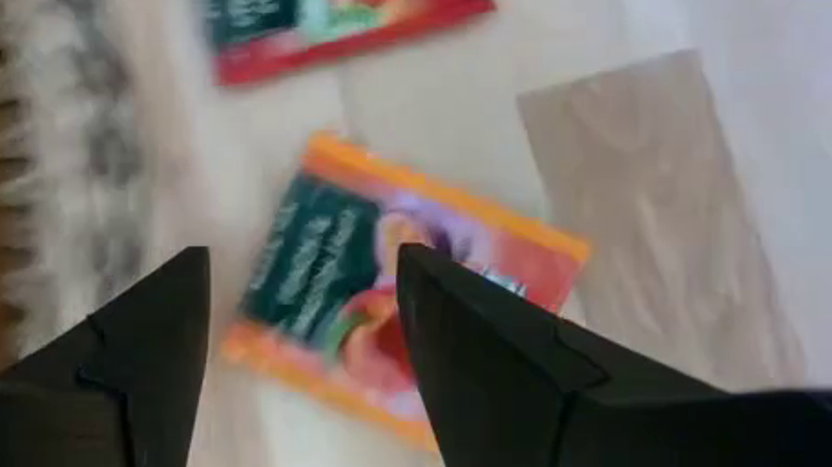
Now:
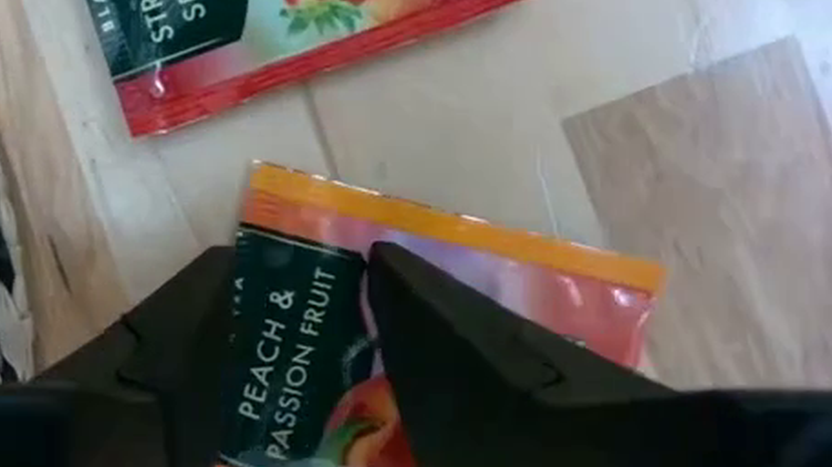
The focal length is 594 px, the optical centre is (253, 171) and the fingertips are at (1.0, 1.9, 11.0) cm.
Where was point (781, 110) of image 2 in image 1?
[682, 101]
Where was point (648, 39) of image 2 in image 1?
[585, 46]
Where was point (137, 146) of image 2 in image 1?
[225, 96]
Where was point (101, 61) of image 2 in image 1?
[208, 37]
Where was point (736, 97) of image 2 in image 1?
[648, 90]
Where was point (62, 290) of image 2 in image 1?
[167, 189]
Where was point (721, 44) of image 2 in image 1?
[639, 51]
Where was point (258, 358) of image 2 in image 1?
[293, 265]
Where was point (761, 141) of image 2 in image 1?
[665, 122]
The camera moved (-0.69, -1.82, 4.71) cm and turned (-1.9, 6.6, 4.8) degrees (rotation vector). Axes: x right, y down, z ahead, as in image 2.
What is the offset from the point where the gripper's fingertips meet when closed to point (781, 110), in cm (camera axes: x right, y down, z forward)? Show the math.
Match in image 1: (682, 101)
Lens distortion: small
Without the rotation = (682, 101) rotated by (1.9, -6.6, -4.8) degrees = (580, 56)
Parallax in x = 580 - 781 = -201 px
Pixels from centre = 580 - 253 = 327 px
Depth = (focal length × move right - pixels from centre × move ahead) / parallax = (594 × (-0.69) - 327 × 4.71) / (-201) = (-409.86 - 1540.17) / (-201) = -1950.03 / (-201) = 9.7 cm
Right of the camera ≈ 8.8 cm
Down from the camera ≈ -1.0 cm
From the fingertips = (right, down, depth) - fingertips = (8.8, -1.0, 9.7) - (1.0, 1.9, 11.0) = (7.8, -2.9, -1.3) cm
Would the fingertips close on that exact spot? no
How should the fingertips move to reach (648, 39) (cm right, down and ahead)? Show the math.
Match in image 1: (585, 46)
Lens distortion: small
Without the rotation = (585, 46) rotated by (1.9, -6.6, -4.8) degrees = (491, 9)
Parallax in x = 491 - 648 = -157 px
Pixels from centre = 491 - 253 = 238 px
Depth = (focal length × move right - pixels from centre × move ahead) / parallax = (594 × (-0.69) - 238 × 4.71) / (-157) = (-409.86 - 1120.98) / (-157) = -1530.84 / (-157) = 9.8 cm
Right of the camera = (x - centre x) × depth / focal length = (648 - 253) × 9.8 / 594 = 6.5 cm
Down from the camera = (y - centre y) × depth / focal length = (39 - 171) × 9.8 / 594 = -2.2 cm
From the fingertips = (right, down, depth) - fingertips = (6.5, -2.2, 9.8) - (1.0, 1.9, 11.0) = (5.5, -4.1, -1.2) cm
Would the fingertips close on that exact spot? no
